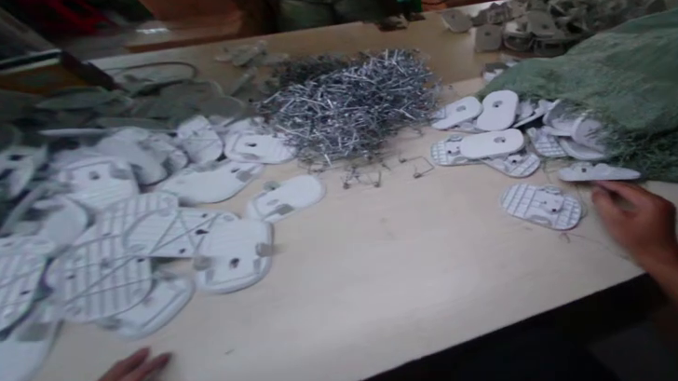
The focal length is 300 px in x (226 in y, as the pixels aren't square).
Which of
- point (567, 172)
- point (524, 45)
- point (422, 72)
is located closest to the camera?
point (567, 172)

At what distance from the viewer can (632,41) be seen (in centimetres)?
37.0

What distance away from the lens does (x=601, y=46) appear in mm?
417

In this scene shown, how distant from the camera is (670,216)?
271mm

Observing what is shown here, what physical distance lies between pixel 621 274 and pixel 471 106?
43.8cm

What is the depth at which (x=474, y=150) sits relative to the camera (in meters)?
0.48

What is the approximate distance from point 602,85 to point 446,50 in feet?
1.77

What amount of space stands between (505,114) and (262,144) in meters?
0.47

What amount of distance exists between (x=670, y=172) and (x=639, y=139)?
0.306 ft

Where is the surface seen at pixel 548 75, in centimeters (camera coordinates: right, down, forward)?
(39.1, -28.7, 44.0)

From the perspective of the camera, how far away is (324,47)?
0.91 m

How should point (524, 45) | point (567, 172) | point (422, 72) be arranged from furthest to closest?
point (524, 45) → point (422, 72) → point (567, 172)

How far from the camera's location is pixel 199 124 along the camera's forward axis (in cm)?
68.6

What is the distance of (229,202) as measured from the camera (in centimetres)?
60.7

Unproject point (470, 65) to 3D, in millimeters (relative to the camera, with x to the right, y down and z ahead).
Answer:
(336, -443, 679)

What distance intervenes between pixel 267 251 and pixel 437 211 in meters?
0.25

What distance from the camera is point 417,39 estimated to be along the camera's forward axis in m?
0.82

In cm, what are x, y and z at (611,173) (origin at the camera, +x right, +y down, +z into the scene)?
(39.1, -2.0, 34.1)

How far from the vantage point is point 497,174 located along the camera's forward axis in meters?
0.45

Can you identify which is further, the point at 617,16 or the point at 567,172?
the point at 617,16

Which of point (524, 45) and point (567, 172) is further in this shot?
point (524, 45)

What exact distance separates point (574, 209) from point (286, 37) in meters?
1.10
